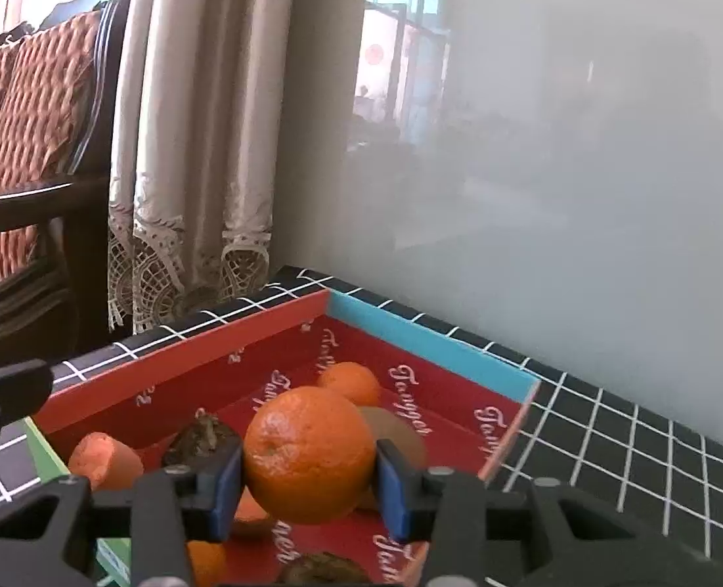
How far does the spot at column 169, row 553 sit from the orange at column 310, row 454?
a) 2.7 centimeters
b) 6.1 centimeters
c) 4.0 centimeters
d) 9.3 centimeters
b
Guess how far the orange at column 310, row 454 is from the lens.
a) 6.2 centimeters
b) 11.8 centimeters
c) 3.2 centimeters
b
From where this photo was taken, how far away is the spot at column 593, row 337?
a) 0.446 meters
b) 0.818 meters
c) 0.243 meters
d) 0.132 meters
a
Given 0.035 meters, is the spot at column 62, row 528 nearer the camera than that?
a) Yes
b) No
b
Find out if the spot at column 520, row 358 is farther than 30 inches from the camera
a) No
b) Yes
a
